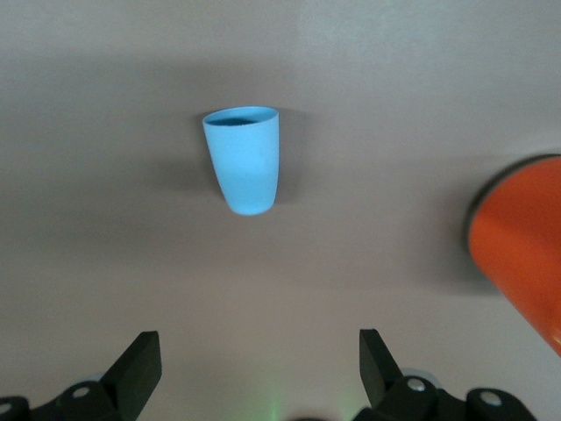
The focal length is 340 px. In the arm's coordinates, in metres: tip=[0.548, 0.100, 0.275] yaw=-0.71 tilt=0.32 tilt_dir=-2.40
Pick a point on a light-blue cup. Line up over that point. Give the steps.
Light-blue cup: at (242, 133)
Spot straight below the gripper: (279, 167)
Error right in the picture ≈ -0.032 m
Error up in the picture ≈ 0.056 m
Picture right, in the arm's axes = (cos(yaw), sin(yaw)) = (cos(-0.71), sin(-0.71)) = (0.758, -0.652)
Picture up, in the arm's axes = (-sin(yaw), cos(yaw)) = (0.652, 0.758)
Move = error right × picture right + error up × picture up = -0.032 × (0.758, -0.652) + 0.056 × (0.652, 0.758) = (0.012, 0.063) m
Goal = tip + move = (0.548, 0.100) + (0.012, 0.063) = (0.560, 0.163) m
Distance to move = √(0.012² + 0.063²) = 0.064 m
Lined up before moving (within 0.02 m)? 0.064 ≥ 0.02, so no
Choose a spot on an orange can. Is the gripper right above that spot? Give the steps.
Orange can: at (513, 225)
Spot straight below the gripper: (279, 167)
Error right in the picture ≈ 0.251 m
Error up in the picture ≈ -0.044 m
Picture right, in the arm's axes = (cos(yaw), sin(yaw)) = (cos(-0.71), sin(-0.71)) = (0.758, -0.652)
Picture up, in the arm's axes = (-sin(yaw), cos(yaw)) = (0.652, 0.758)
Move = error right × picture right + error up × picture up = 0.251 × (0.758, -0.652) + (-0.044) × (0.652, 0.758) = (0.162, -0.197) m
Goal = tip + move = (0.548, 0.100) + (0.162, -0.197) = (0.710, -0.097) m
Distance to move = √(0.162² + (-0.197)²) = 0.255 m
Lined up (within 0.02 m)? 0.255 ≥ 0.02, so no
